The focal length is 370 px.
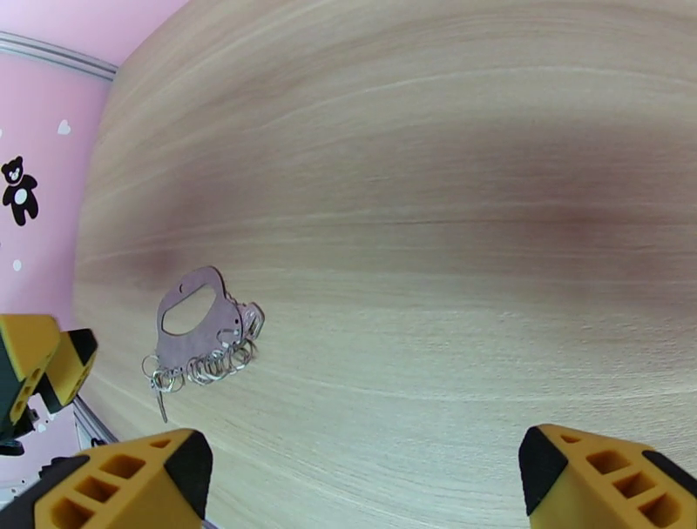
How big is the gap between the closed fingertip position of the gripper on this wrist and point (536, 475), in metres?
0.046

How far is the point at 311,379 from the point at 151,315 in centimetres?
22.3

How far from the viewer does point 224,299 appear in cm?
27.3

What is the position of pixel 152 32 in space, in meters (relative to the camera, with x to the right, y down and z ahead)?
(-0.408, -0.470, 0.485)

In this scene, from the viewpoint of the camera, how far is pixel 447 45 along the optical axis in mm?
193

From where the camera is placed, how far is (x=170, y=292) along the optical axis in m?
0.318

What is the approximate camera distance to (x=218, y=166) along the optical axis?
0.962 ft

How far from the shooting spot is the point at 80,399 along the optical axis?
514 mm

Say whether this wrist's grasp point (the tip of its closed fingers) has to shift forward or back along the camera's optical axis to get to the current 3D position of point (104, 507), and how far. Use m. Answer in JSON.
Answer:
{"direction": "back", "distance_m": 0.043}

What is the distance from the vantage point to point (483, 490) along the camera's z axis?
16.6 centimetres

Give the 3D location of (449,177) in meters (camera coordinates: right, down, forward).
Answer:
(0.046, -0.052, 0.190)

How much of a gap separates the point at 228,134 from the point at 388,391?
24.8cm

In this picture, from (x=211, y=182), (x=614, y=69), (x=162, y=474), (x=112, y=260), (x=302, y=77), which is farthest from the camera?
(x=112, y=260)

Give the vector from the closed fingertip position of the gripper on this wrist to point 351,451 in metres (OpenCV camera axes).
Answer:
(-0.009, 0.059, 0.118)

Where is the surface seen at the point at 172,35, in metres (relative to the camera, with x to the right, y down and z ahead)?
(-0.302, -0.381, 0.416)

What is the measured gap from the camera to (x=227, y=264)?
0.274 metres

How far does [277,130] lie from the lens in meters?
0.258

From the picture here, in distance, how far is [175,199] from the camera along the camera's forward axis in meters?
0.326

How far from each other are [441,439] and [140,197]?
1.347 feet

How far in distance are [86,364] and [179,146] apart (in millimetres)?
243

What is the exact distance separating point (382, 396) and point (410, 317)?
0.159 ft

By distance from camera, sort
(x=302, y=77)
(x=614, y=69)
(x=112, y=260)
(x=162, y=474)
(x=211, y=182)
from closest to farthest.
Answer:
1. (x=162, y=474)
2. (x=614, y=69)
3. (x=302, y=77)
4. (x=211, y=182)
5. (x=112, y=260)

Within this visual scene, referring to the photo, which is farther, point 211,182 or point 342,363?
point 211,182

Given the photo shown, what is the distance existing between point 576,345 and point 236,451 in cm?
25.7

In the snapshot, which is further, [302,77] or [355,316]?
[302,77]

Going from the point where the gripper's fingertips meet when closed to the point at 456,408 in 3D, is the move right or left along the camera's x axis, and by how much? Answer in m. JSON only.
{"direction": "right", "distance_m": 0.046}
